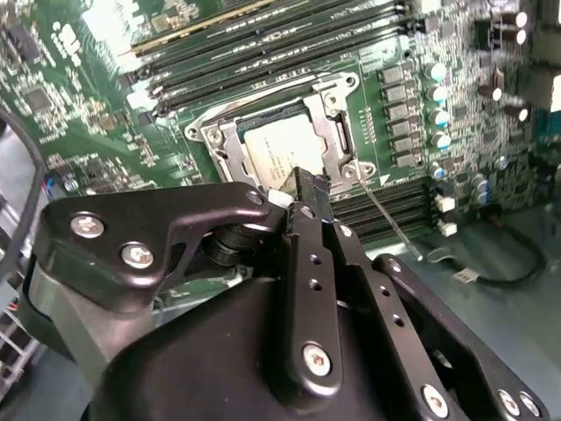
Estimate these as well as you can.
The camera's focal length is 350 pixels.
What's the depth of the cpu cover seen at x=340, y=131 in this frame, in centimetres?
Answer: From the viewpoint of this photo, the cpu cover seen at x=340, y=131 is 20 cm away.
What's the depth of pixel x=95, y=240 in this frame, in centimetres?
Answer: From the viewpoint of this photo, pixel x=95, y=240 is 7 cm away.
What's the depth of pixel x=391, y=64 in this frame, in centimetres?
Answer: From the viewpoint of this photo, pixel x=391, y=64 is 19 cm away.
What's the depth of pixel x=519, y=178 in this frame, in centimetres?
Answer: From the viewpoint of this photo, pixel x=519, y=178 is 22 cm away.
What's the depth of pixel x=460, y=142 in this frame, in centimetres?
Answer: From the viewpoint of this photo, pixel x=460, y=142 is 21 cm away.
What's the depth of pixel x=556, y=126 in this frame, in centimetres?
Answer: From the viewpoint of this photo, pixel x=556, y=126 is 20 cm away.
